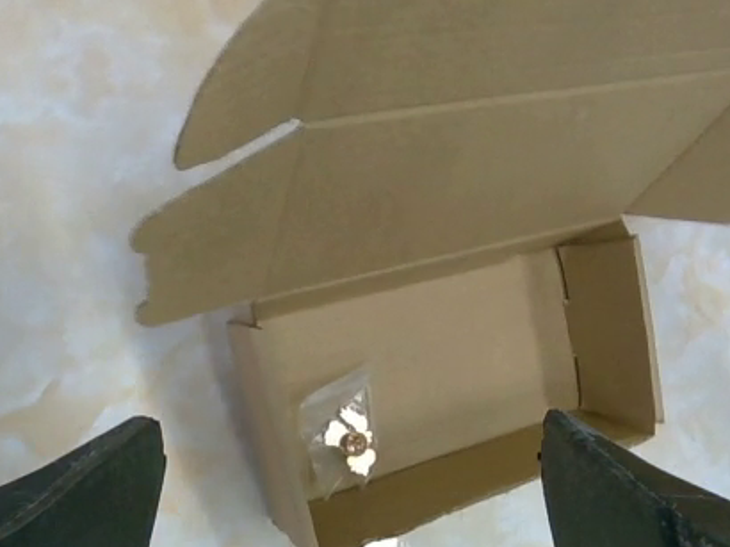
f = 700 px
Which way is the box near x=479, y=102 from the gripper, left or right?
Answer: right
What's the forward offset of the box near x=479, y=102 from the fingertips along the tool axis? Report lengths in cm. Just the number.
Answer: 9.1
